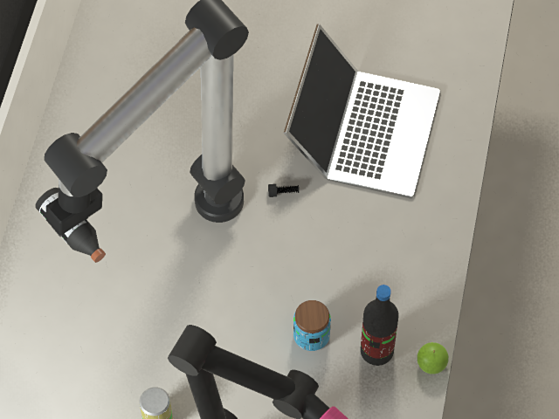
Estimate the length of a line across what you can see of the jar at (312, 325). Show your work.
Physical size ≈ 8.1 cm
Edge pixels: (293, 325), (330, 325)
Size in the image = 330 − 293 = 37 px
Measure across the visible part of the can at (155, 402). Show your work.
Physical size ≈ 6.5 cm
Edge pixels: (139, 402), (169, 402)
Size in the image = 169 − 139 = 30 px
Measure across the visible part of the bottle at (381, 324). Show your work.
Physical size ≈ 7.3 cm
Edge pixels: (362, 323), (396, 326)
Size in the image = √((396 − 362)² + (326 − 323)²) = 34 px
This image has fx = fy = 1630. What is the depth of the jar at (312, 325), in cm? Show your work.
Distance from the camera = focal length × physical size / size in the image = 1630 × 8.1 / 37 = 356.8 cm
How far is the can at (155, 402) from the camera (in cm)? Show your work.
Distance from the camera = focal length × physical size / size in the image = 1630 × 6.5 / 30 = 353.2 cm
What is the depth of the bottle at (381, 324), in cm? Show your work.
Distance from the camera = focal length × physical size / size in the image = 1630 × 7.3 / 34 = 350.0 cm
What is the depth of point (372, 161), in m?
3.901
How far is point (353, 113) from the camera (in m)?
3.968
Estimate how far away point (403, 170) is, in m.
3.890
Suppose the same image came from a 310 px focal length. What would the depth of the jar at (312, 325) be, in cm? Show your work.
Distance from the camera = focal length × physical size / size in the image = 310 × 8.1 / 37 = 67.9 cm
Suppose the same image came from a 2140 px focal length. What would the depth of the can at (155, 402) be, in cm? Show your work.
Distance from the camera = focal length × physical size / size in the image = 2140 × 6.5 / 30 = 463.7 cm
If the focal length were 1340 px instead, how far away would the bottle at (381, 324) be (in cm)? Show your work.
Distance from the camera = focal length × physical size / size in the image = 1340 × 7.3 / 34 = 287.7 cm
